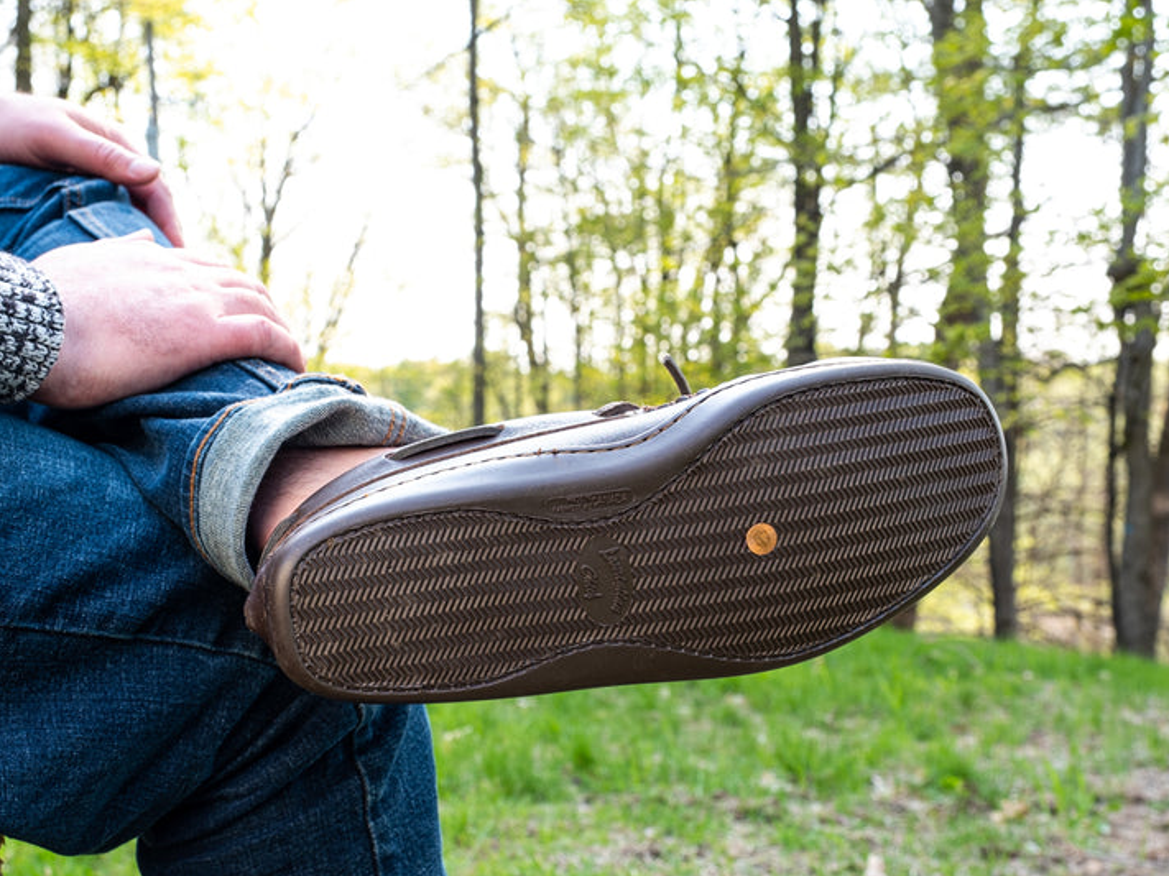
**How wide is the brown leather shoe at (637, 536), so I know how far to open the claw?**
4.3 inches

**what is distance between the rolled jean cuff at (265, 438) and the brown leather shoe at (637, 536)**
6.0 inches

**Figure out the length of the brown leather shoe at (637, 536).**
12.2 inches

